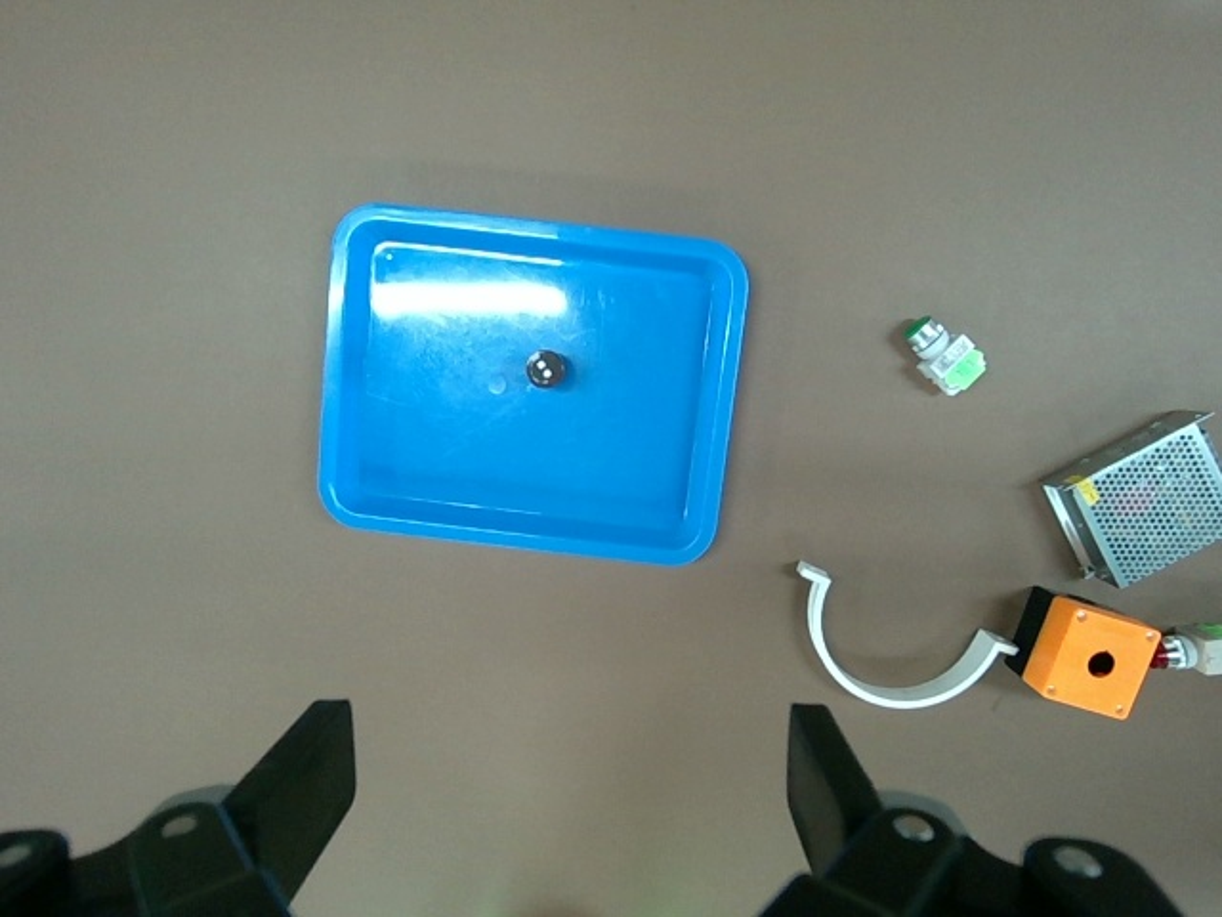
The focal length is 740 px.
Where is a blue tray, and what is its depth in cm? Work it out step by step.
Pixel: (363, 478)
Endpoints: (325, 360), (734, 408)
Size in pixels = √((734 - 325)² + (408 - 360)²) = 412 px
Physical size ≈ 33.5 cm
Distance from the camera = focal length × physical size / size in pixels = 740 × 33.5 / 412 = 60.2 cm
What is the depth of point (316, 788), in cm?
13.3
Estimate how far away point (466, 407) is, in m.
0.629
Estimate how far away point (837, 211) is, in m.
0.601
